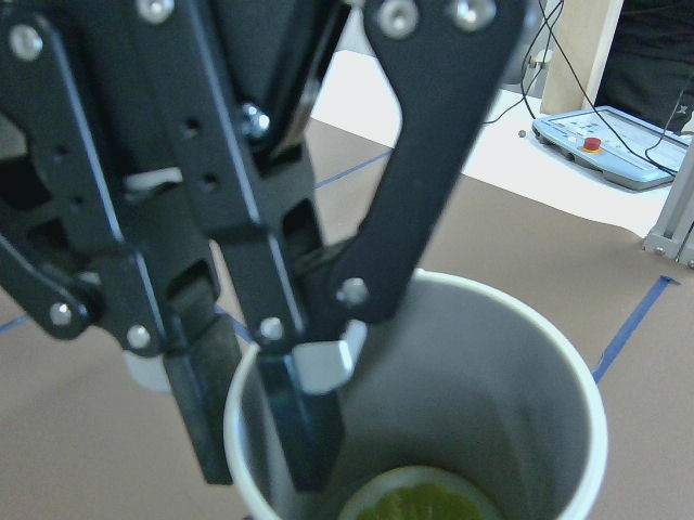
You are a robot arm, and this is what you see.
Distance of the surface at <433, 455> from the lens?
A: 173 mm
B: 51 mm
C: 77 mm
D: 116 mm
A
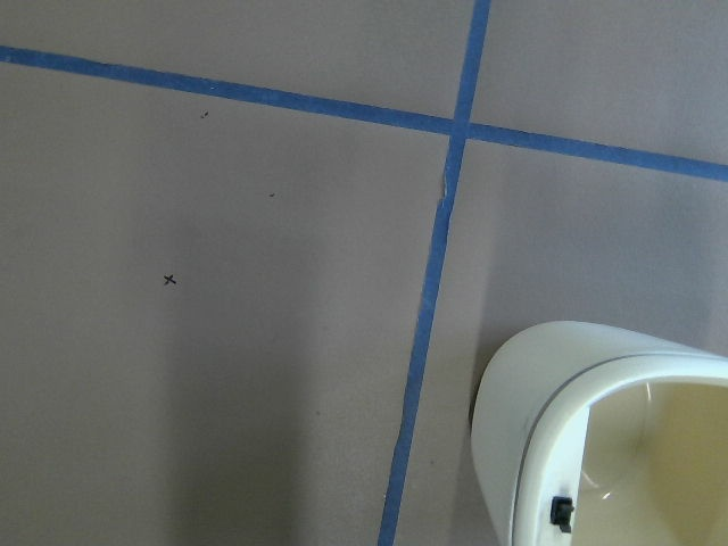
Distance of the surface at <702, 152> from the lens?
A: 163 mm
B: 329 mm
B
